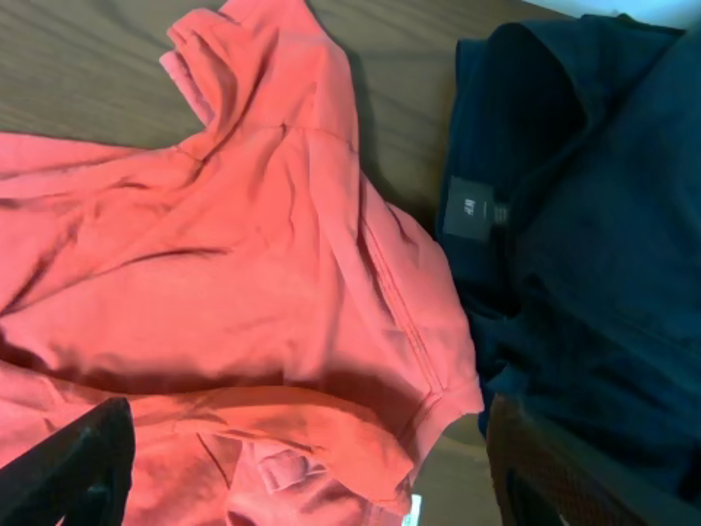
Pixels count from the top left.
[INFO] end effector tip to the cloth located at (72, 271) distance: 28 cm
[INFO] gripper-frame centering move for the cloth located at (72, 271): 16 cm left / 7 cm down
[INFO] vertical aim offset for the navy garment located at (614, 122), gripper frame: 3 cm up
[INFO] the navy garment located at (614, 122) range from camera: 27 cm
